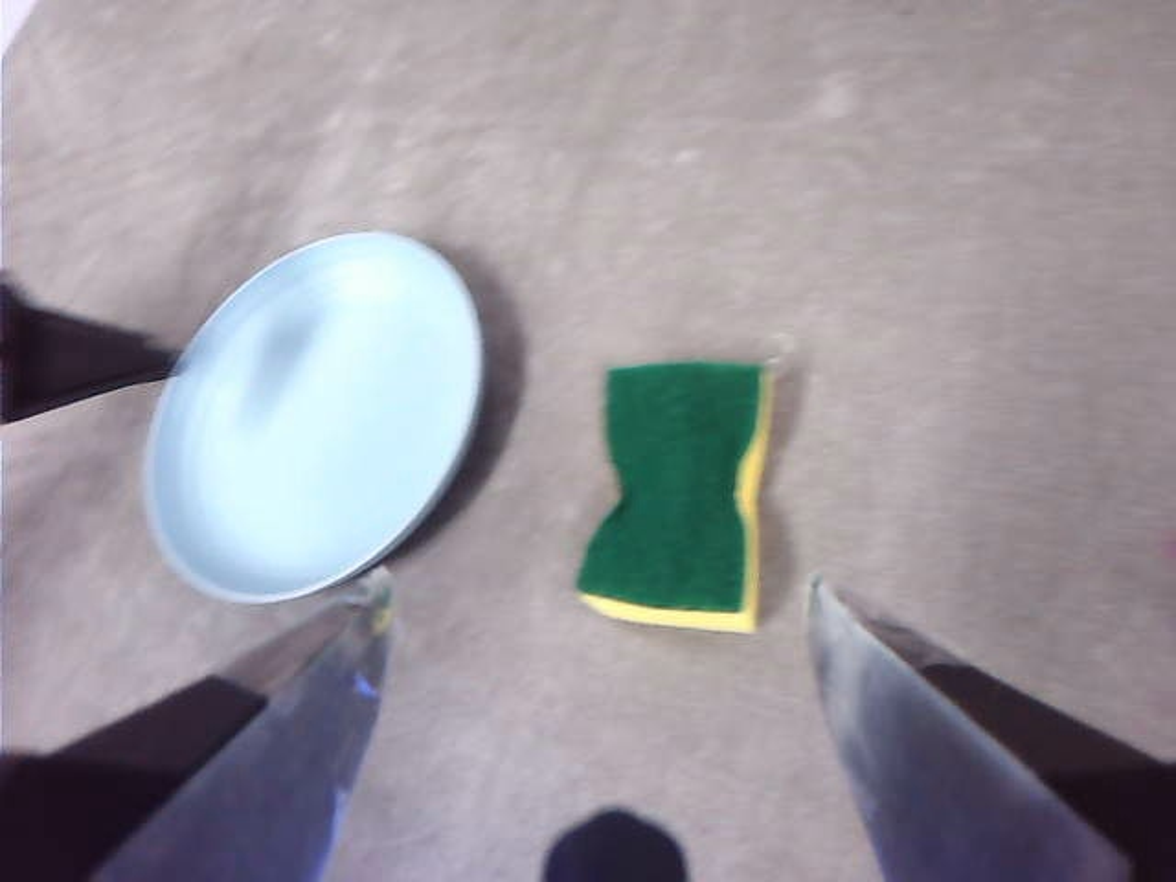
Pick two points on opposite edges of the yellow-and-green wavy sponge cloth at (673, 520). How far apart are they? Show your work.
Real span: about 10.5 cm
Endpoints: (666, 625), (685, 362)
Span in pixels = sqrt((685 - 666)^2 + (625 - 362)^2) = 264 px
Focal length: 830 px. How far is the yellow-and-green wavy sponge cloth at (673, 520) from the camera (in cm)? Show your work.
Distance from the camera = focal length * real span / span in pixels = 830 * 10.5 / 264 = 33.0 cm
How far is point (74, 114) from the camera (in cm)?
67.3
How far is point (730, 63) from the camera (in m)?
0.431
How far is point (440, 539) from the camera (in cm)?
38.7
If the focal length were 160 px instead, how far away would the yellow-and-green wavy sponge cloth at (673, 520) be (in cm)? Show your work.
Distance from the camera = focal length * real span / span in pixels = 160 * 10.5 / 264 = 6.4 cm
